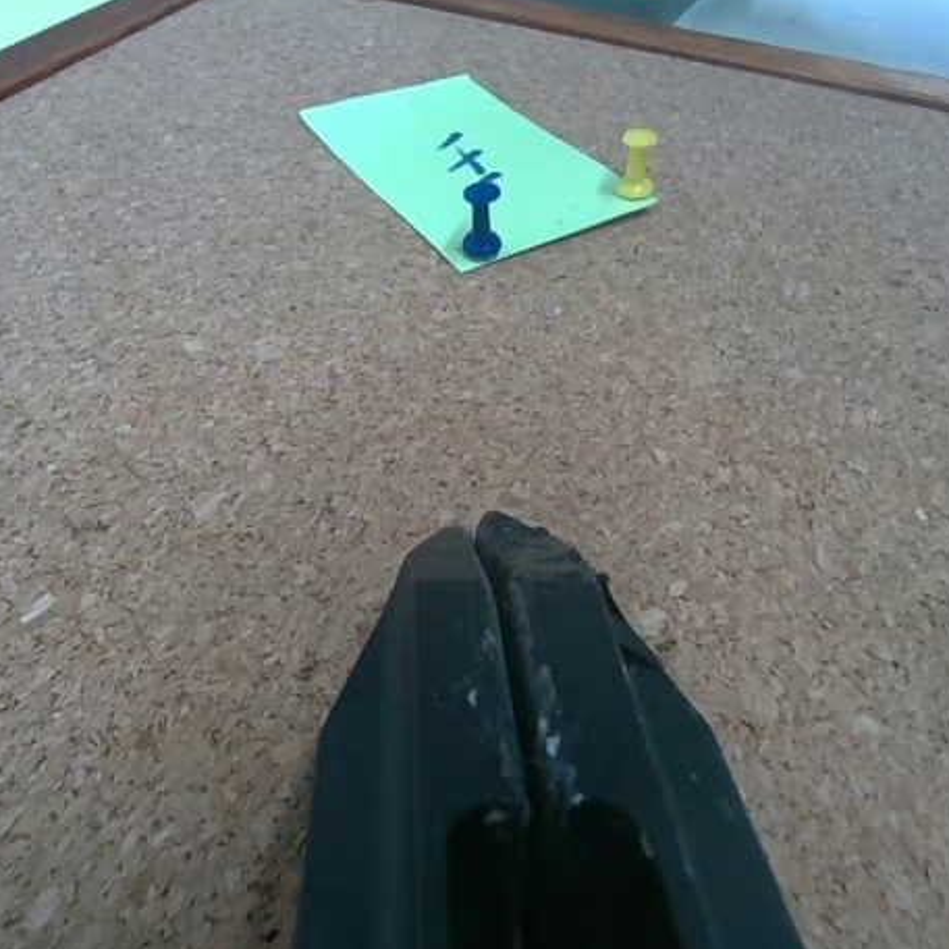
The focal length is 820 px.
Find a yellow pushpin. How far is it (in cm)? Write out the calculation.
Position in the image: (638, 163)
Endpoints: (634, 200), (637, 130)
Span in the image = sqrt((637 - 634)^2 + (200 - 130)^2) = 70 px
Real span: about 1.4 cm
Depth = focal length * real span / span in the image = 820 * 1.4 / 70 = 16.4 cm
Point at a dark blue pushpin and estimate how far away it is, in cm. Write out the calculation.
Position in the image: (480, 219)
Endpoints: (481, 179), (481, 258)
Span in the image = 258 - 179 = 79 px
Real span: about 1.5 cm
Depth = focal length * real span / span in the image = 820 * 1.5 / 79 = 15.6 cm
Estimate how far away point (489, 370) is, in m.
0.14
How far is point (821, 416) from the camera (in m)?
0.13
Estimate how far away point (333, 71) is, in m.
0.22
